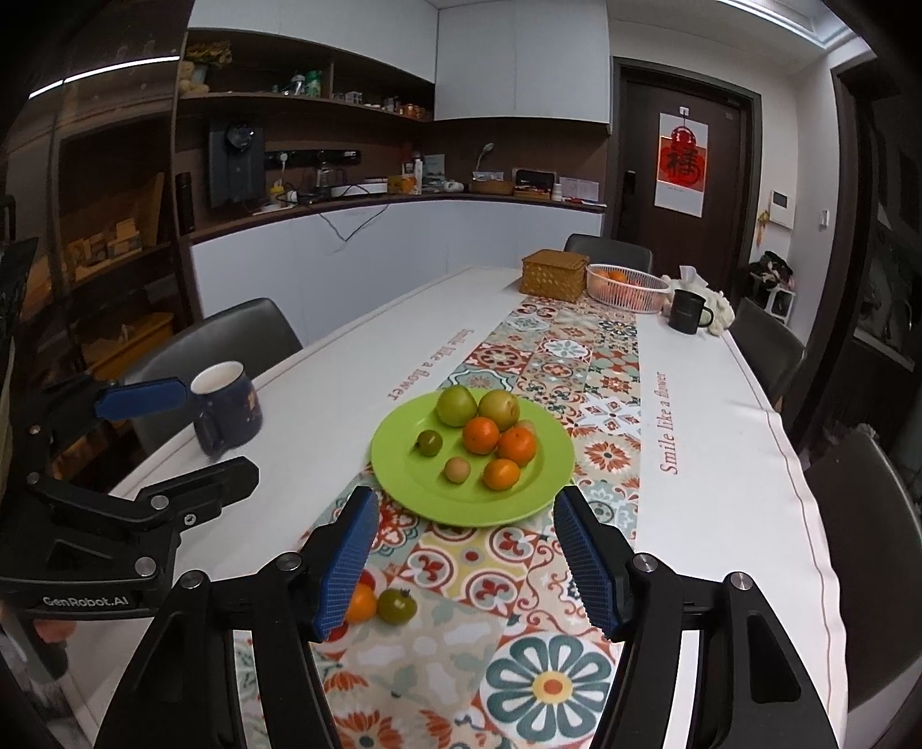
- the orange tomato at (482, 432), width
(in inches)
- 1.5 in wide.
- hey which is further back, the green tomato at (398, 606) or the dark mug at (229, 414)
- The dark mug, by depth.
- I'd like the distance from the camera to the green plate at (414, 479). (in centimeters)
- 34.3 cm, roughly.
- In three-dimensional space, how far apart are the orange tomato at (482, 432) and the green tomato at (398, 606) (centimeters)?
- About 19.6 cm, straight-line.
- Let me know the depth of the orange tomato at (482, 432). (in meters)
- 0.364 m from the camera.
